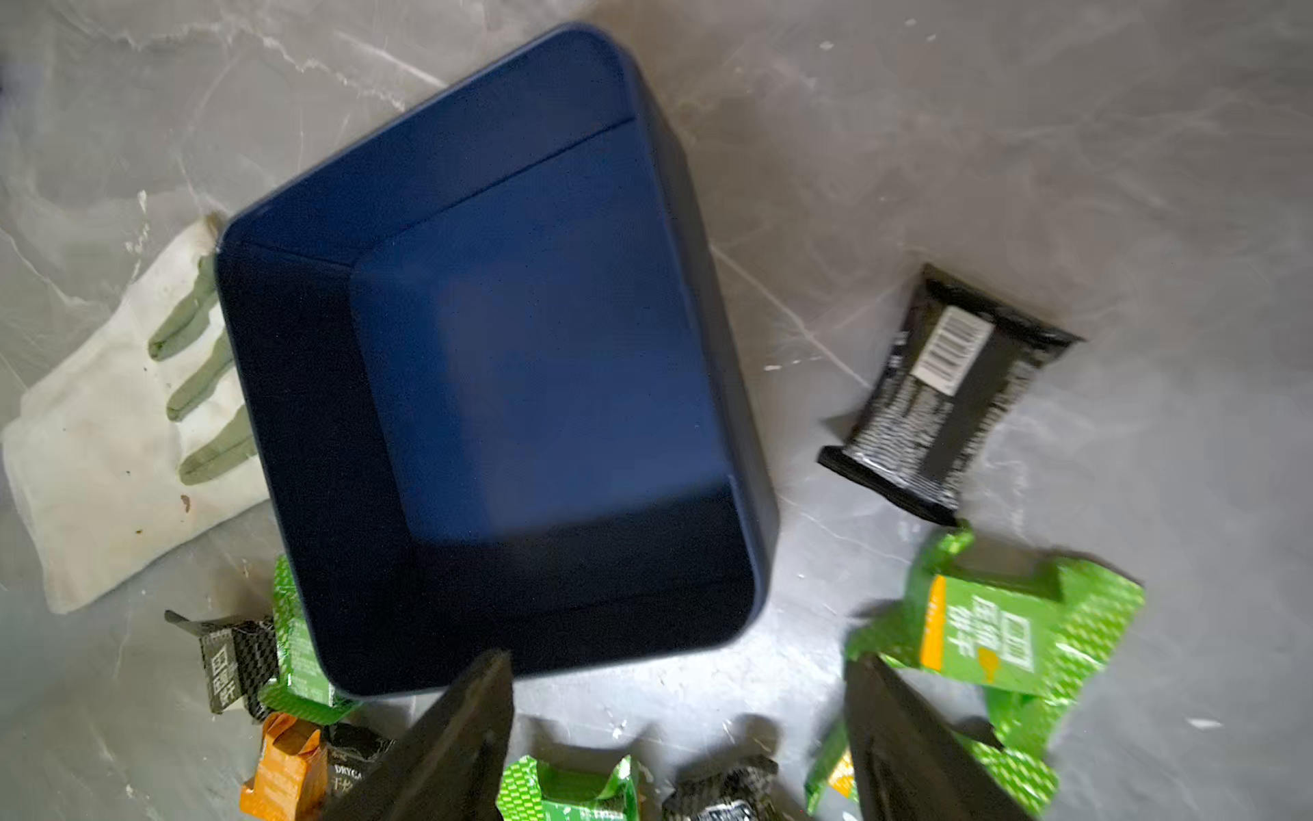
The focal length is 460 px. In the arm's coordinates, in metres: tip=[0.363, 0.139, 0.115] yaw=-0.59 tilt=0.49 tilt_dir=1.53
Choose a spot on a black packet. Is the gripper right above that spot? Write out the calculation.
Black packet: at (968, 354)
Spot straight below the gripper: (733, 528)
Gap right in the image: about 0.080 m
Gap up in the image: about 0.067 m
Image right, in the arm's axes = (cos(yaw), sin(yaw)) = (cos(-0.59), sin(-0.59)) = (0.831, -0.556)
Image up, in the arm's axes = (-sin(yaw), cos(yaw)) = (0.556, 0.831)
Move = gap right * image right + gap up * image up = 0.080 * (0.831, -0.556) + 0.067 * (0.556, 0.831) = (0.104, 0.011) m
Goal = tip + move = (0.363, 0.139) + (0.104, 0.011) = (0.467, 0.150) m
Length of the move = sqrt(0.104^2 + 0.011^2) = 0.105 m
Lined up (within 0.02 m)? 0.105 >= 0.02, so no
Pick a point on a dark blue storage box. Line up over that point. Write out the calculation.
Dark blue storage box: at (476, 312)
Spot straight below the gripper: (733, 528)
Gap right in the image: about -0.125 m
Gap up in the image: about 0.088 m
Image right, in the arm's axes = (cos(yaw), sin(yaw)) = (cos(-0.59), sin(-0.59)) = (0.831, -0.556)
Image up, in the arm's axes = (-sin(yaw), cos(yaw)) = (0.556, 0.831)
Move = gap right * image right + gap up * image up = -0.125 * (0.831, -0.556) + 0.088 * (0.556, 0.831) = (-0.055, 0.143) m
Goal = tip + move = (0.363, 0.139) + (-0.055, 0.143) = (0.308, 0.282) m
Length of the move = sqrt((-0.055)^2 + 0.143^2) = 0.153 m
Lined up already (within 0.02 m)? 0.153 >= 0.02, so no
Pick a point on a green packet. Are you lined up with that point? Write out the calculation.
Green packet: at (544, 793)
Spot straight below the gripper: (733, 528)
Gap right in the image: about -0.084 m
Gap up in the image: about -0.120 m
Image right, in the arm's axes = (cos(yaw), sin(yaw)) = (cos(-0.59), sin(-0.59)) = (0.831, -0.556)
Image up, in the arm's axes = (-sin(yaw), cos(yaw)) = (0.556, 0.831)
Move = gap right * image right + gap up * image up = -0.084 * (0.831, -0.556) + (-0.120) * (0.556, 0.831) = (-0.137, -0.053) m
Goal = tip + move = (0.363, 0.139) + (-0.137, -0.053) = (0.226, 0.086) m
Length of the move = sqrt((-0.137)^2 + (-0.053)^2) = 0.147 m
Lined up (within 0.02 m)? 0.147 >= 0.02, so no
